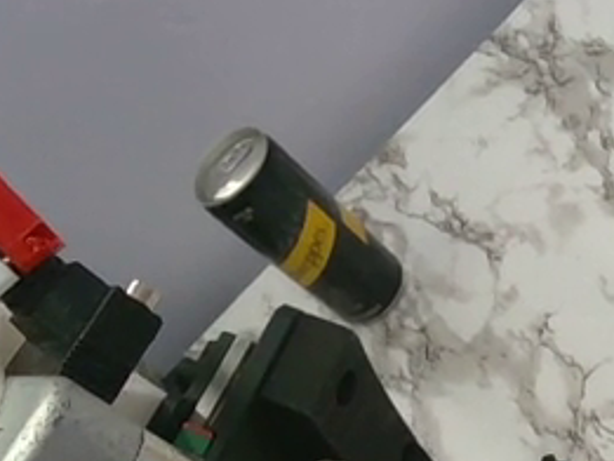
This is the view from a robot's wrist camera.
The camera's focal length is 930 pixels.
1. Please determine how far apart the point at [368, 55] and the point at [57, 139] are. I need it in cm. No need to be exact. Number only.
23
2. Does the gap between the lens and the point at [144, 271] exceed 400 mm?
Yes
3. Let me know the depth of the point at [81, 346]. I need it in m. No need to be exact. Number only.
0.13
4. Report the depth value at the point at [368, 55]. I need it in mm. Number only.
734
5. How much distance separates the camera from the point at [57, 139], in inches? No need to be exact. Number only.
27
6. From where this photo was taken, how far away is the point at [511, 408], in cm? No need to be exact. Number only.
51
